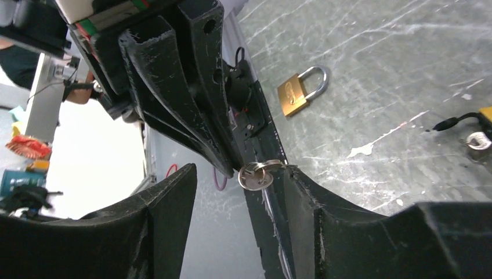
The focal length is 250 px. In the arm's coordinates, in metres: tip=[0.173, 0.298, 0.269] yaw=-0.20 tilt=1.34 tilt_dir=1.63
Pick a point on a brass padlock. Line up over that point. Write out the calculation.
Brass padlock: pixel (294, 99)
Where the gripper would land: (266, 175)
Error right in the image ≈ -0.127 m, ignoring height (the point only appears right of the landing spot because of the viewpoint)
Error up in the image ≈ 0.189 m
Image right, in the arm's axes = (cos(yaw), sin(yaw)) = (cos(-0.20), sin(-0.20)) = (0.980, -0.199)
Image up, in the arm's axes = (-sin(yaw), cos(yaw)) = (0.199, 0.980)
Move = error right × image right + error up × image up = -0.127 × (0.980, -0.199) + 0.189 × (0.199, 0.980) = (-0.087, 0.210) m
Target = tip + move = (0.173, 0.298) + (-0.087, 0.210) = (0.086, 0.508) m
Distance to move = √((-0.087)² + 0.210²) = 0.227 m
Lined up to begin with (within 0.02 m)? 0.227 ≥ 0.02, so no
